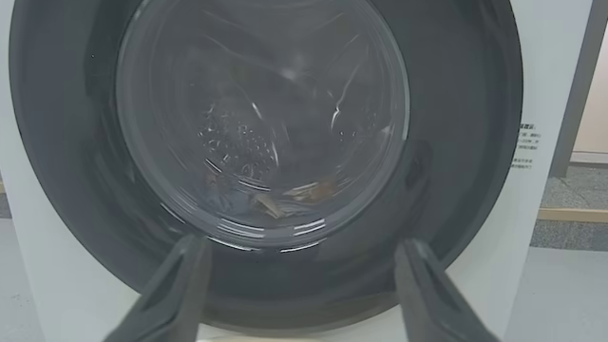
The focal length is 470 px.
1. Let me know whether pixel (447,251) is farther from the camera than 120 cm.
No.
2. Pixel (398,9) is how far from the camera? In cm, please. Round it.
41 cm.
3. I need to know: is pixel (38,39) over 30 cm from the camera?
Yes.
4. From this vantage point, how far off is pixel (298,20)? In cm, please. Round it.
45 cm.
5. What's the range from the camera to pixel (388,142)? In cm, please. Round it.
47 cm.
